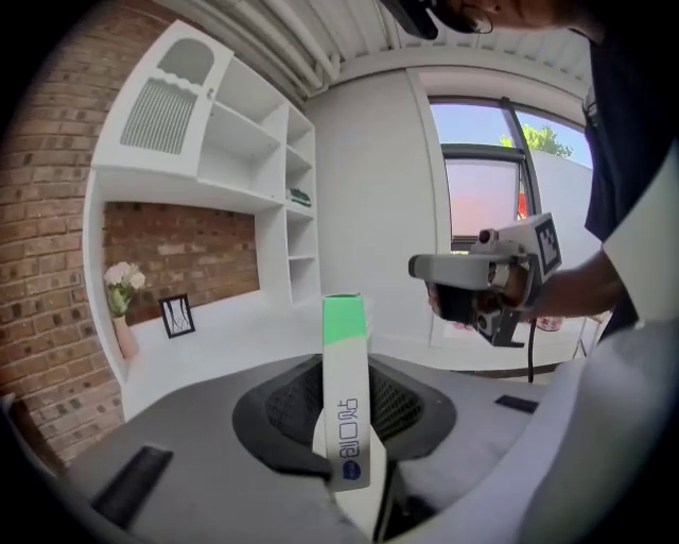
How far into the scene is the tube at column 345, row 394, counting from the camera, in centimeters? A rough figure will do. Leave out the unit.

8

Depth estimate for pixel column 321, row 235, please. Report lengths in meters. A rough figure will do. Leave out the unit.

1.31

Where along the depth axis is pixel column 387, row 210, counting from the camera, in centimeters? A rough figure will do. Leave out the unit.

111

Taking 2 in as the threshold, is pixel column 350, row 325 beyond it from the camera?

Yep

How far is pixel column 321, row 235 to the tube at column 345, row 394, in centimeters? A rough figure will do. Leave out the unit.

129

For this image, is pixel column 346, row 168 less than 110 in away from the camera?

Yep

